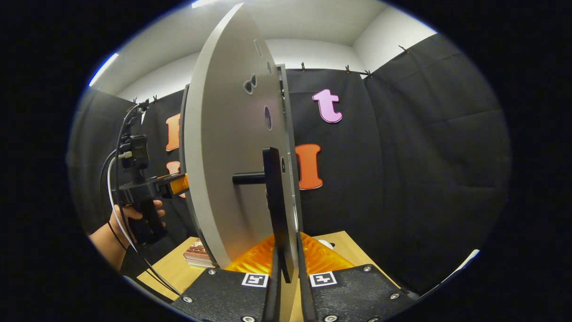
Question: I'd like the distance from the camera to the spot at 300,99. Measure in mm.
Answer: The spot at 300,99 sits about 963mm away.

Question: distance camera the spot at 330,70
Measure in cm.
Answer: I'd say 102.5cm.

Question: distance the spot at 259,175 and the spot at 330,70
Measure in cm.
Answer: Around 132.9cm.

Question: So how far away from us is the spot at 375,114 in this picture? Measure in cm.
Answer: 102.4cm from the camera.

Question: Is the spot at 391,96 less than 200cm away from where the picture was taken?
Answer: yes

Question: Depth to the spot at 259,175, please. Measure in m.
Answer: The depth is 0.129m.

